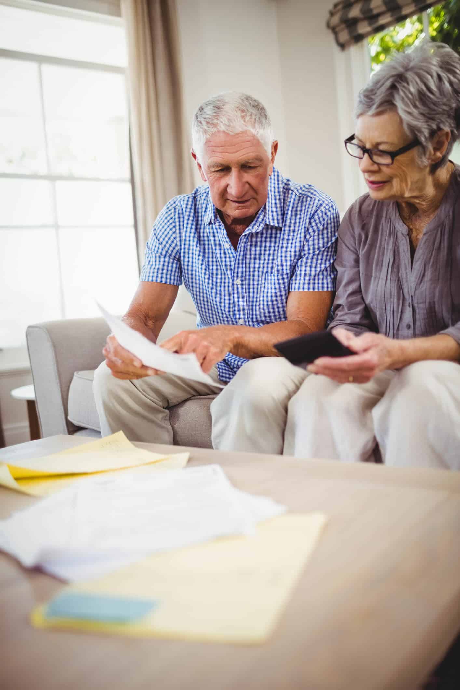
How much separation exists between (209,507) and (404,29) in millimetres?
3517

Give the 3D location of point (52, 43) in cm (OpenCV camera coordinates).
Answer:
(-101, -171, 341)

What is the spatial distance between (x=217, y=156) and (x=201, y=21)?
2708 millimetres

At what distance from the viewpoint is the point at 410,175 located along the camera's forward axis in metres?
1.29

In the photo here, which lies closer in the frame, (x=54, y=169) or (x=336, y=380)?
(x=336, y=380)

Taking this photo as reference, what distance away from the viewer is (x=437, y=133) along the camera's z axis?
1.27m

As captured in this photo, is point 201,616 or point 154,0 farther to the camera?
point 154,0

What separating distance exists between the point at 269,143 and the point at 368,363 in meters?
0.83

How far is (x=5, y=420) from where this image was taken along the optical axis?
10.6 feet

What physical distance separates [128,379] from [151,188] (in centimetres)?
217

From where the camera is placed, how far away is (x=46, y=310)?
11.3 feet

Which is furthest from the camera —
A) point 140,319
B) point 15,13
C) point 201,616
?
point 15,13

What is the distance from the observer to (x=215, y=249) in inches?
67.5

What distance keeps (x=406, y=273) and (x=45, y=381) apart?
4.12ft

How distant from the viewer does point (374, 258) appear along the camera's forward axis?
1425 millimetres

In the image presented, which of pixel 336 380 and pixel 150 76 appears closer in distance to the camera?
pixel 336 380

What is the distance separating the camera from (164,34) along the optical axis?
140 inches

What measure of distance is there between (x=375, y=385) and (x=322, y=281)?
413 millimetres

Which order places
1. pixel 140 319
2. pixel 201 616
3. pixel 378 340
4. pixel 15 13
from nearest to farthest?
pixel 201 616 < pixel 378 340 < pixel 140 319 < pixel 15 13

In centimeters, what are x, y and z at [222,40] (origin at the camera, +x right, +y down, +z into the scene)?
(-5, -195, 387)

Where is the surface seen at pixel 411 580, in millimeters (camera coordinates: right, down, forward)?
(151, 196, 503)

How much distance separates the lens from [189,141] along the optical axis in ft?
11.9

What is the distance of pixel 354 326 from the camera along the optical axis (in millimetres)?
1440
